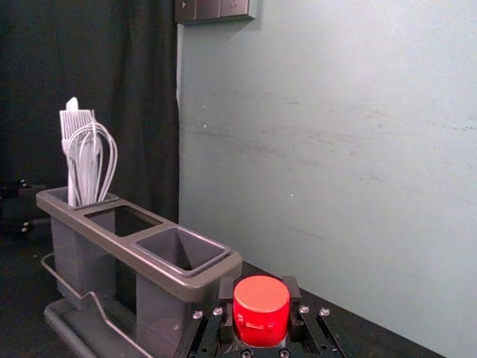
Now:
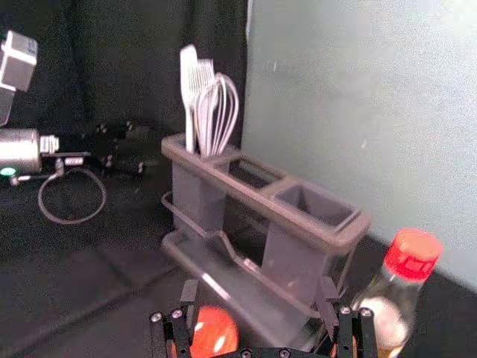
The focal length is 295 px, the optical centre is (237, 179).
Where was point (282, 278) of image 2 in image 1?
[155, 341]
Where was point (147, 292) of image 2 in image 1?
out of view
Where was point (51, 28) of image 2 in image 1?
out of view
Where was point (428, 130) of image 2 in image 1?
[345, 178]
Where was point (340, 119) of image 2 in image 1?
[267, 172]
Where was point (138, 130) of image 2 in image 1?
[35, 188]
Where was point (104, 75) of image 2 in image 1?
[23, 136]
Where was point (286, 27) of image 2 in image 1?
[212, 90]
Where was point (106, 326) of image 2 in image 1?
out of view
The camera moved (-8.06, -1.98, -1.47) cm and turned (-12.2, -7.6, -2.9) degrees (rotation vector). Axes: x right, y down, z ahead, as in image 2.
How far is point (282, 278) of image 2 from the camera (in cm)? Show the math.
In image 1: (155, 341)
Lens distortion: small
Corrected for the turn = (155, 341) rotated by (12.2, 7.6, 2.9) degrees = (195, 261)
Disparity in x = 195 - 282 = -87 px
Pixels from centre = 195 - 237 = -42 px
Depth = (focal length * move right - pixels from centre * move ahead) / disparity = (295 * (-8.06) - (-42) * (-1.47)) / (-87) = (-2377.7 - 61.74) / (-87) = -2439.44 / (-87) = 28.0 cm
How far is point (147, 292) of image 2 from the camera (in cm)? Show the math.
In image 1: out of view, so can't triangulate
Depth by eye: about 35.0 cm
